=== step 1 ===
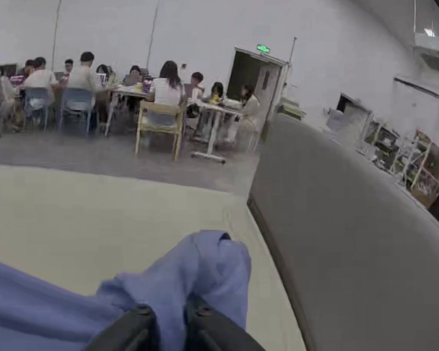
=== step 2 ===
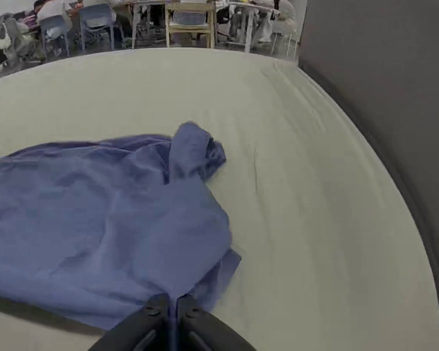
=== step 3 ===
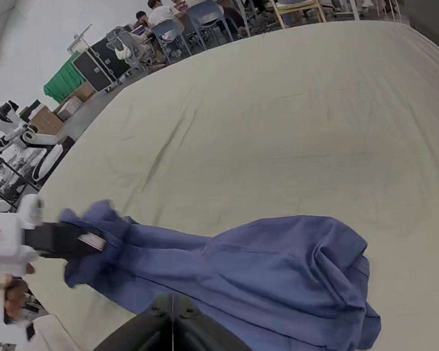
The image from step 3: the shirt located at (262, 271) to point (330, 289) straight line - 0.09 meters
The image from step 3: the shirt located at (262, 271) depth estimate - 0.25 meters
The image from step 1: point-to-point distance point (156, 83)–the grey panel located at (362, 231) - 2.52 meters
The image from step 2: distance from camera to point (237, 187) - 0.35 meters
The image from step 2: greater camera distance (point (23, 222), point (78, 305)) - Point (23, 222)
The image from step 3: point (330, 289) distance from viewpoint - 0.20 meters
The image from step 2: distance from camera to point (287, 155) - 0.43 meters
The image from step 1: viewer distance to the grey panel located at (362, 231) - 0.48 meters
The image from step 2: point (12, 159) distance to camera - 0.31 meters
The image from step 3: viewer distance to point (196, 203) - 0.41 meters
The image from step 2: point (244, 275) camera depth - 0.25 meters
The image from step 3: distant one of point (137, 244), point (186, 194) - Point (186, 194)
